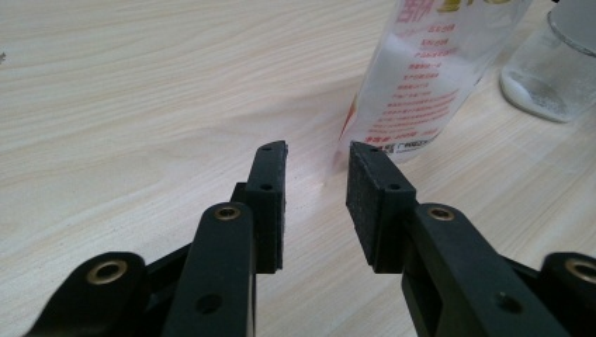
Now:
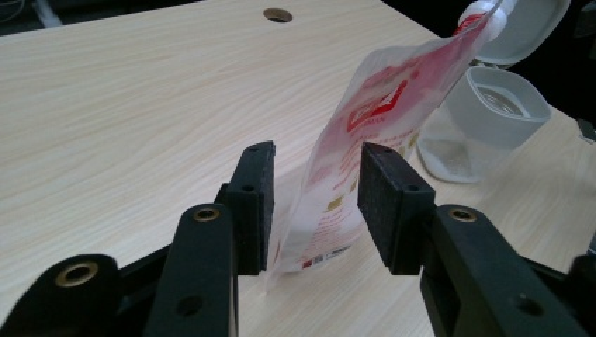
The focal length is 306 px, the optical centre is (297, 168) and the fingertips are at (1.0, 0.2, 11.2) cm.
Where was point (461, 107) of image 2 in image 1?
[576, 14]
